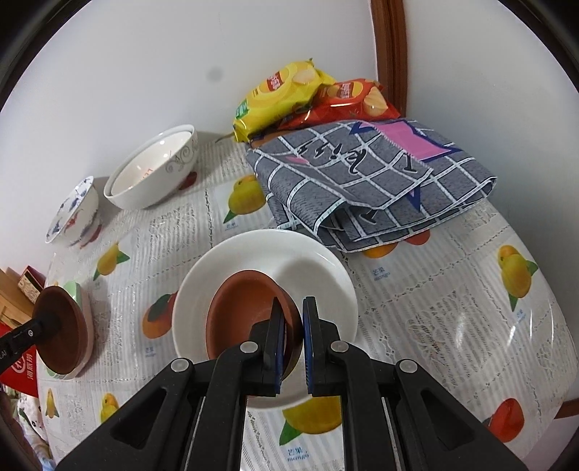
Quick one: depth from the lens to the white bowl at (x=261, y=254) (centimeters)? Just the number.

16.7

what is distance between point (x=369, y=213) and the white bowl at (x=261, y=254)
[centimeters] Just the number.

11.1

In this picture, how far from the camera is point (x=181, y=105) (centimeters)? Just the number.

33.8

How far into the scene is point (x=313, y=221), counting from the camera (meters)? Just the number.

0.158

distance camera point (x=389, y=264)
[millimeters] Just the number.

195

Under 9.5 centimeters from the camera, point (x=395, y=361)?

No.

